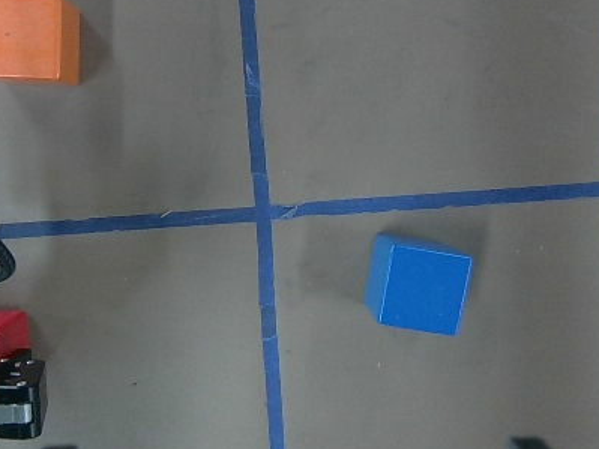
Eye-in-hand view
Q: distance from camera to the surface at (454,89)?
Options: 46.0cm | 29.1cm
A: 46.0cm
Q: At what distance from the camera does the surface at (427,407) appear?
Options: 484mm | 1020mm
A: 484mm
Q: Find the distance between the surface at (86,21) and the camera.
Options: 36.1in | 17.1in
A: 17.1in
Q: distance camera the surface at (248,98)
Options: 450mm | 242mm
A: 450mm
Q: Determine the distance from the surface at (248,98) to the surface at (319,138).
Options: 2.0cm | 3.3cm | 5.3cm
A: 5.3cm
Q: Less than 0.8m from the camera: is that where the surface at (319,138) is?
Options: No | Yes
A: Yes
